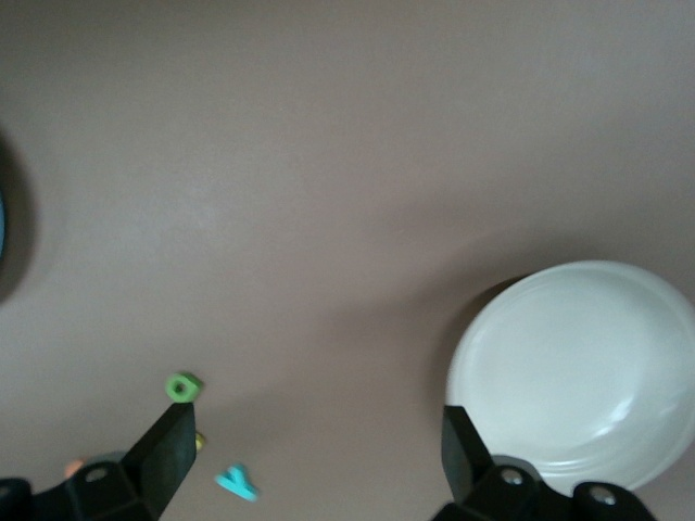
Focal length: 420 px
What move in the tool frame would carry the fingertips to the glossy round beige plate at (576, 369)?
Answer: Right 19.6 centimetres, then down 4.8 centimetres, then forward 17.0 centimetres
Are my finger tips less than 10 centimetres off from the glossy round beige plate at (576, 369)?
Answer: No
